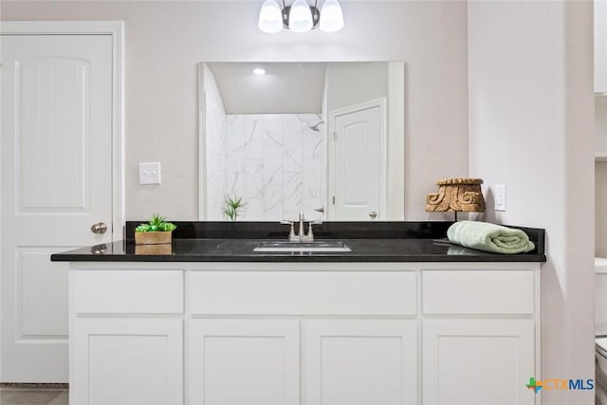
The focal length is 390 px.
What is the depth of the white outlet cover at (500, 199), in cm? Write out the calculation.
Opposite edges: (499, 184), (499, 211)
Real span ≈ 12.0 cm
Apparent span = 211 - 184 = 27 px
Distance from the camera = focal length × real span / apparent span = 390 × 12.0 / 27 = 173.3 cm
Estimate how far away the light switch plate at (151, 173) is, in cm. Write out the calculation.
Opposite edges: (138, 173), (161, 173)
Real span ≈ 11.5 cm
Apparent span = 161 - 138 = 23 px
Distance from the camera = focal length × real span / apparent span = 390 × 11.5 / 23 = 195.0 cm
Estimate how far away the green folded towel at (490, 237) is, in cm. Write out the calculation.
Opposite edges: (447, 229), (534, 246)
Real span ≈ 32.7 cm
Apparent span = √((534 - 447)² + (246 - 229)²) = 89 px
Distance from the camera = focal length × real span / apparent span = 390 × 32.7 / 89 = 143.3 cm
